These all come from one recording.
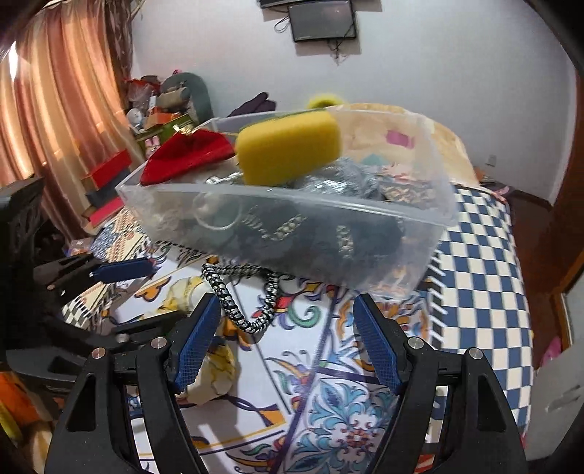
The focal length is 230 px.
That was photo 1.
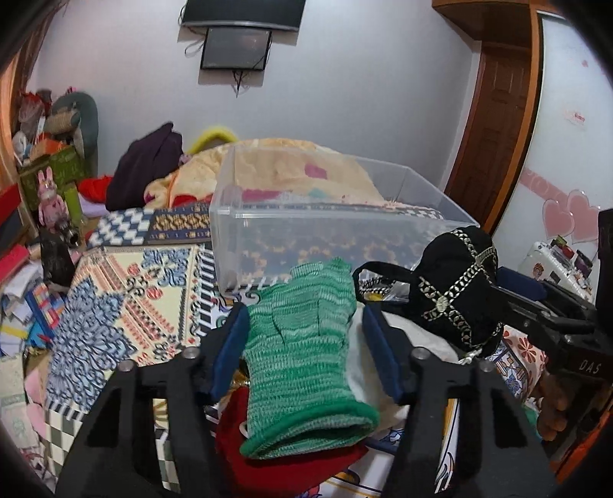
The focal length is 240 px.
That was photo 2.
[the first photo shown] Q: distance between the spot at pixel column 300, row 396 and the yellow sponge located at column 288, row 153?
approx. 0.136 metres

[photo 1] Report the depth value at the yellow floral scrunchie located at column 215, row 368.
approx. 0.107 metres

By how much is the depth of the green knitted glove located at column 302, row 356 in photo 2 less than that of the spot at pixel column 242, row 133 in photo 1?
0.029 metres

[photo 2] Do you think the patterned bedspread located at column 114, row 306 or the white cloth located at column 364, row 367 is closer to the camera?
the white cloth

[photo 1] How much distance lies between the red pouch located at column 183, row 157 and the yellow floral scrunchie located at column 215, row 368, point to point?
approx. 0.162 metres

